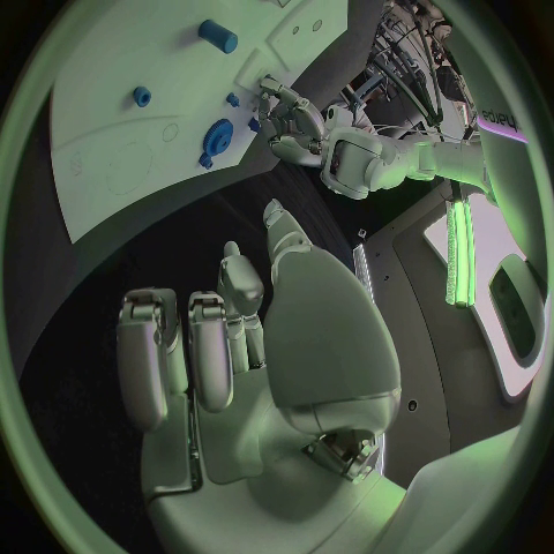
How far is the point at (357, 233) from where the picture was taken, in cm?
The depth is 243.1 cm.

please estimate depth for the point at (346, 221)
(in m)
The point at (346, 221) sits about 2.401 m away.

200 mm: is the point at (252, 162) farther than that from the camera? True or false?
True.

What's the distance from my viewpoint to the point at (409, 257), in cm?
I'd say 155.0 cm.

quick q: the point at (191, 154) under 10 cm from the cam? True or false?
False.

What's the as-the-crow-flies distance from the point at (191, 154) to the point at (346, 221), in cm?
Close to 266.8 cm.

